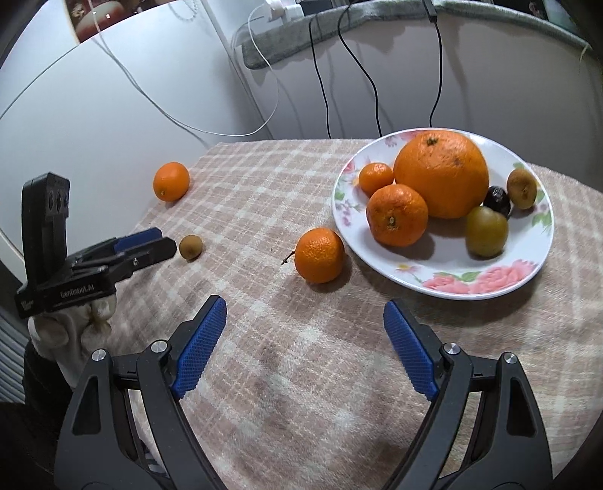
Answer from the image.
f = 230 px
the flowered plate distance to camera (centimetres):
9.3
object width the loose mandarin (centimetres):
3.3
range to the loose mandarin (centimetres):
14.4
